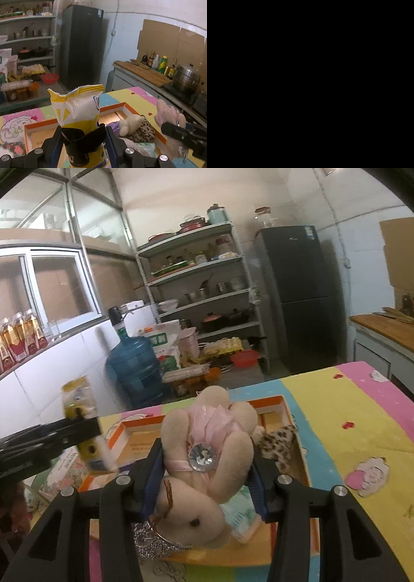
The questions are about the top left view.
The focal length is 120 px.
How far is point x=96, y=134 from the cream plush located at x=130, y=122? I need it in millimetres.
Approx. 162 millimetres.
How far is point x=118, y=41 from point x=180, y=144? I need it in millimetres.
Approx. 1953 millimetres.
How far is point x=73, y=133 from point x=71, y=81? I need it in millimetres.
Approx. 1954 millimetres.
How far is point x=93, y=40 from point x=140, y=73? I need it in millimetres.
Approx. 1165 millimetres.
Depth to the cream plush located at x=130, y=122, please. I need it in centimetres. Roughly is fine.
Approx. 24 centimetres.
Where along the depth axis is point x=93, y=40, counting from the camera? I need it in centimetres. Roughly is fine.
Approx. 190 centimetres.
